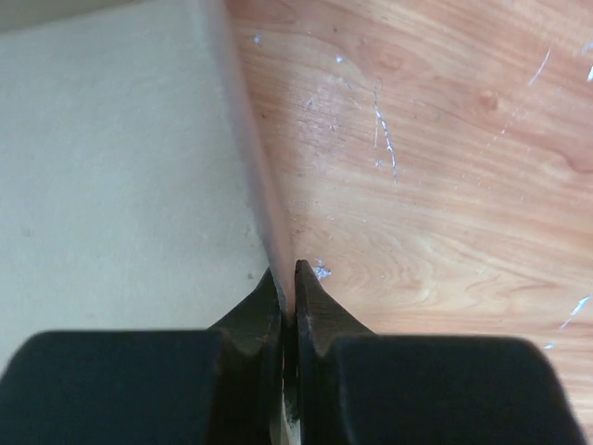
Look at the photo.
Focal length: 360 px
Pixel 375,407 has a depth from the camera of 30 millimeters.
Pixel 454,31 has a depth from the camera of 128 millimeters.
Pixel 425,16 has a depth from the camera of 125 millimeters.
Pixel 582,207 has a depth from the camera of 172 millimeters.
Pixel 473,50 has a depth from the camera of 132 millimeters.
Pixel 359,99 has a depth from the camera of 135 millimeters.
